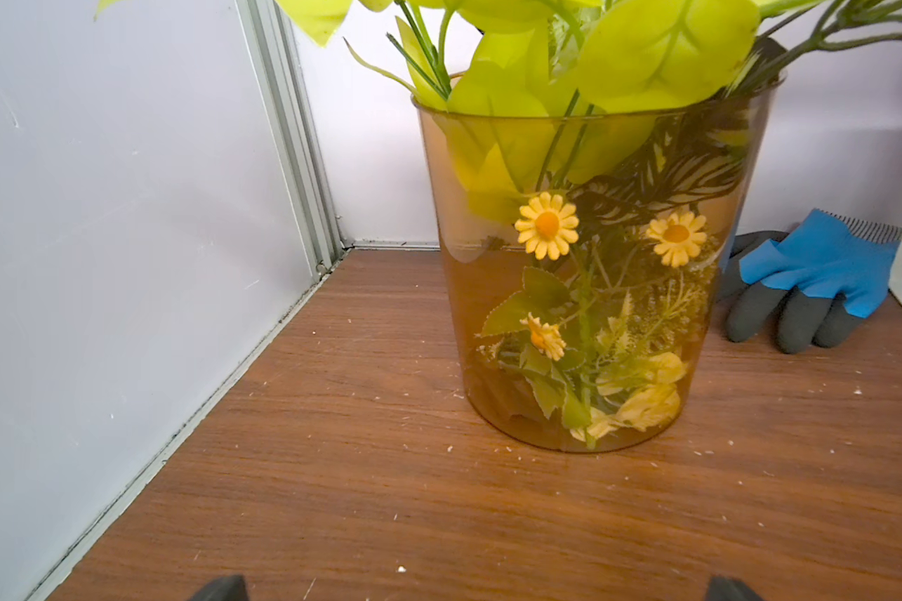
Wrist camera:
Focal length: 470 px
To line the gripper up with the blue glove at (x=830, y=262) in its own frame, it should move 26.2 centimetres right and 3.1 centimetres down.
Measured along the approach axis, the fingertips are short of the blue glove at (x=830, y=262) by 25.6 centimetres.
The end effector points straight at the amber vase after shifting 5.0 centimetres right and 3.7 centimetres up.
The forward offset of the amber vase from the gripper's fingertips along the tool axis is 12.7 centimetres.
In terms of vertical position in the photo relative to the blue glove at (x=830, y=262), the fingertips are further down.
